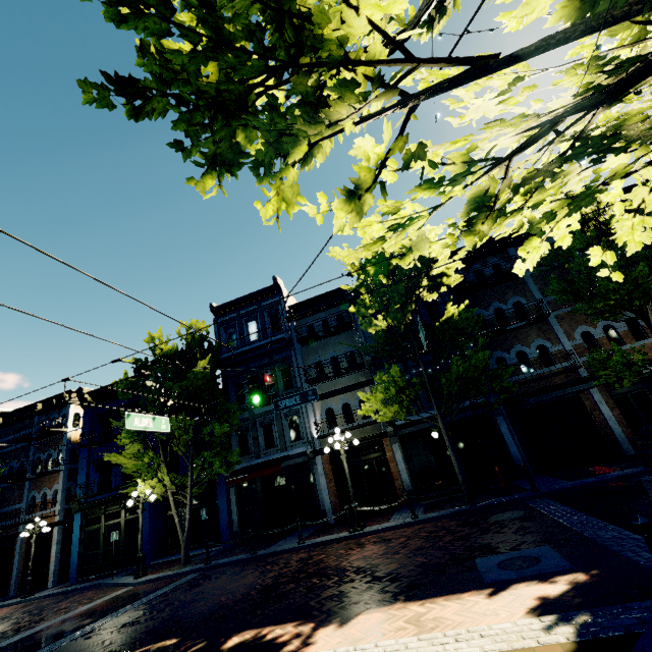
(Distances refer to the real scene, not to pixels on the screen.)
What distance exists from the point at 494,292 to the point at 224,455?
1651 centimetres

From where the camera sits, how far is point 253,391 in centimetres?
908

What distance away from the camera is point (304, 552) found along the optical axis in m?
11.2

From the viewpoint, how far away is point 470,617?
4.32 meters

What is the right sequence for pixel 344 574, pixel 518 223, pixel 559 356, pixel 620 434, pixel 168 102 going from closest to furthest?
pixel 168 102 < pixel 518 223 < pixel 344 574 < pixel 620 434 < pixel 559 356

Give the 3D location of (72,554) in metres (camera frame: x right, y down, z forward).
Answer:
(-14.83, 13.40, 19.09)

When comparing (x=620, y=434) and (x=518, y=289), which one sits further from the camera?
(x=518, y=289)

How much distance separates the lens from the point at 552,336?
1605cm

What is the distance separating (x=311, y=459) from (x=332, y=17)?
17.9 m

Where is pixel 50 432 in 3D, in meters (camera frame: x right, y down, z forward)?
(-19.02, 7.35, 22.50)

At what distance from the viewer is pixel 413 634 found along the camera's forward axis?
4.27m

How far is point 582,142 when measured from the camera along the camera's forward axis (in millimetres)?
2102

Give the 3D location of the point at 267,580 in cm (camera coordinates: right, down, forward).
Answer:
(-158, 688, 882)

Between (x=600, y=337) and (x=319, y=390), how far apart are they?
14131 millimetres

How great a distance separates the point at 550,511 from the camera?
838cm

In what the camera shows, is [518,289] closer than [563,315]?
No

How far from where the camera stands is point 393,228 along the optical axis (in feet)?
8.61

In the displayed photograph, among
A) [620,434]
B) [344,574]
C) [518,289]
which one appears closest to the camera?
[344,574]

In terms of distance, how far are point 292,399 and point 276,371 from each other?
28.6ft

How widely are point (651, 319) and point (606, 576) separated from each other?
11178 millimetres

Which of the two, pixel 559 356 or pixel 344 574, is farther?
pixel 559 356

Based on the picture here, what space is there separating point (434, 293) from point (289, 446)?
11.2m

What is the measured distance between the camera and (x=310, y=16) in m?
1.60
